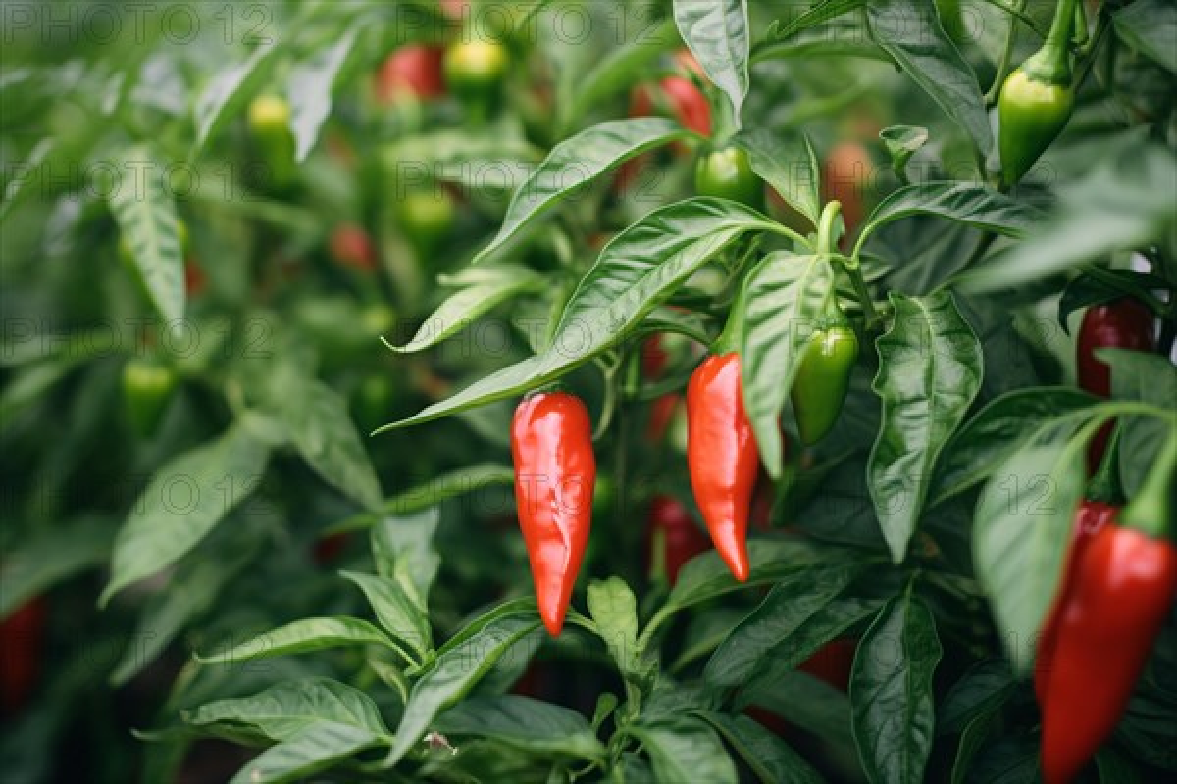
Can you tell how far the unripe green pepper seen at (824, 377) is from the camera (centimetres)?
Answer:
about 47.8 centimetres
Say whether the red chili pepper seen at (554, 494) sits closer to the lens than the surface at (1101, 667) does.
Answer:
no
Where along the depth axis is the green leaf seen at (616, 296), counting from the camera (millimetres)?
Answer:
about 479 millimetres
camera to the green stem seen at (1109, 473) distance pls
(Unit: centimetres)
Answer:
about 47.7 centimetres
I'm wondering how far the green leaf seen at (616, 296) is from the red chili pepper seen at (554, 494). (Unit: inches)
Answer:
about 2.7 inches
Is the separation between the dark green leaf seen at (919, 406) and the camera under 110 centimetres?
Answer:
yes
